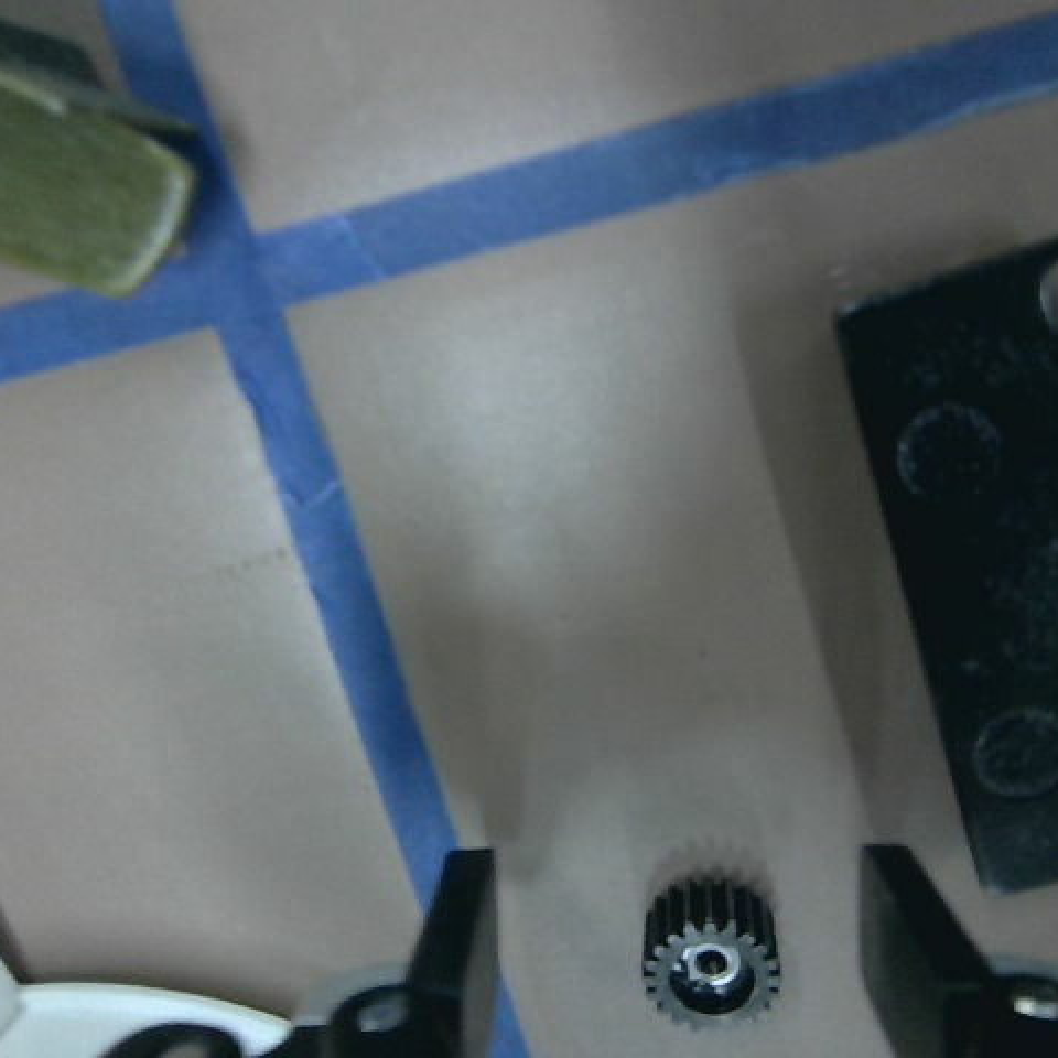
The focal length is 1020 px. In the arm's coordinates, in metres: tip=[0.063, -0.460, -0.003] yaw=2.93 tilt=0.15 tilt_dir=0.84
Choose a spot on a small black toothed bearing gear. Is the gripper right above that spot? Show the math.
Small black toothed bearing gear: at (710, 935)
Going straight down, the gripper lands at: (676, 893)
Error right in the picture ≈ 0.005 m
Error up in the picture ≈ -0.005 m
Picture right, in the arm's axes = (cos(yaw), sin(yaw)) = (cos(2.93), sin(2.93)) = (-0.978, 0.210)
Picture up, in the arm's axes = (-sin(yaw), cos(yaw)) = (-0.210, -0.978)
Move = error right · picture right + error up · picture up = 0.005 · (-0.978, 0.210) + (-0.005) · (-0.210, -0.978) = (-0.004, 0.006) m
Target = tip + move = (0.063, -0.460) + (-0.004, 0.006) = (0.059, -0.454) m
Distance to move = √((-0.004)² + 0.006²) = 0.007 m
Lined up (within 0.02 m)? 0.007 < 0.02, so yes
